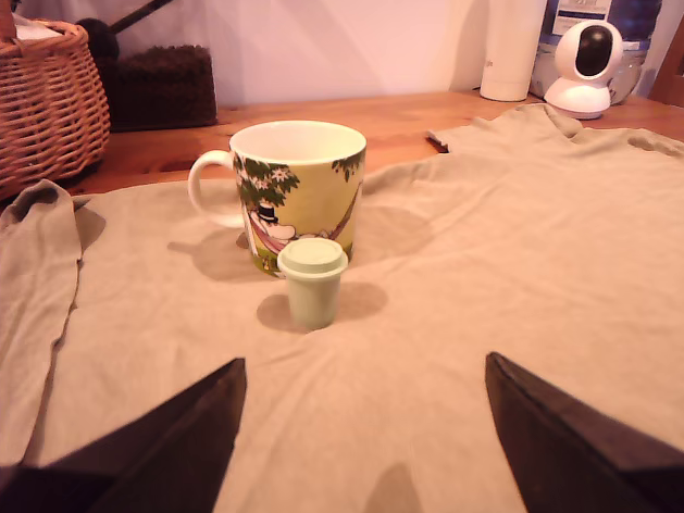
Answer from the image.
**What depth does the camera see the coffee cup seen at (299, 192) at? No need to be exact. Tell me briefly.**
11 in.

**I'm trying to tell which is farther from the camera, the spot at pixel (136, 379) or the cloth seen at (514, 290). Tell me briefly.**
The cloth seen at (514, 290), I'd say.

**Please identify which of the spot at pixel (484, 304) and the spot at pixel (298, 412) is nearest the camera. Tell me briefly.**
Going with the spot at pixel (298, 412).

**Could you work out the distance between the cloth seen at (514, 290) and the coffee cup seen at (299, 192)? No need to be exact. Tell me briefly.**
About 6 in, straight-line.

